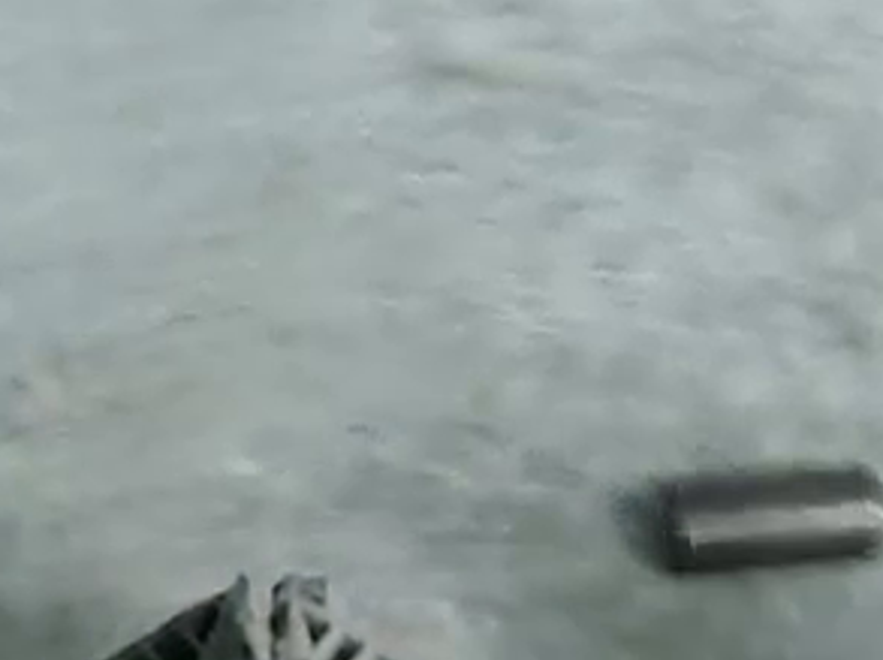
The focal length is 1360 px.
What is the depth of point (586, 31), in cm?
31.1
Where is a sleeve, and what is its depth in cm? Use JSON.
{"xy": [769, 516], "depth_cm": 22.1}
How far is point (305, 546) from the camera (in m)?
0.238
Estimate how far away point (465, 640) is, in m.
0.226
